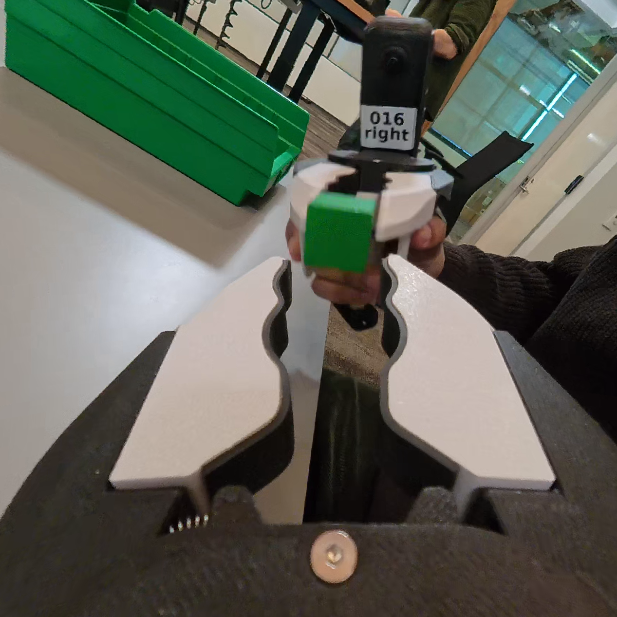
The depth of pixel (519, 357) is 8.2 centimetres.
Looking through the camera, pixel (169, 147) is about 42.4 centimetres away.
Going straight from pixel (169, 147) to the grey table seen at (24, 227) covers 20.3 centimetres.
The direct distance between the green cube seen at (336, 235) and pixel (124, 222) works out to 23.6 centimetres.
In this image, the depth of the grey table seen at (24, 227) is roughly 26.4 centimetres.
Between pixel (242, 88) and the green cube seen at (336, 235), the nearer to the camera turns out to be the green cube seen at (336, 235).
